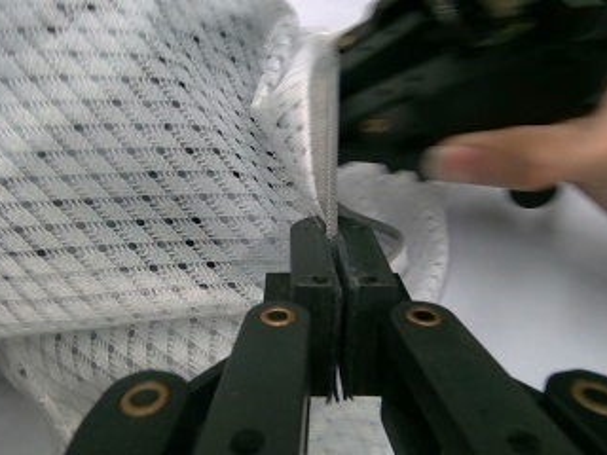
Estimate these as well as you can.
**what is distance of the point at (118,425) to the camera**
about 0.051m

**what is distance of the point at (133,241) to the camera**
about 0.115m

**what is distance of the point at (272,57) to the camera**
about 0.139m

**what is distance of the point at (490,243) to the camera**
about 0.205m

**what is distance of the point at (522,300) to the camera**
about 0.186m

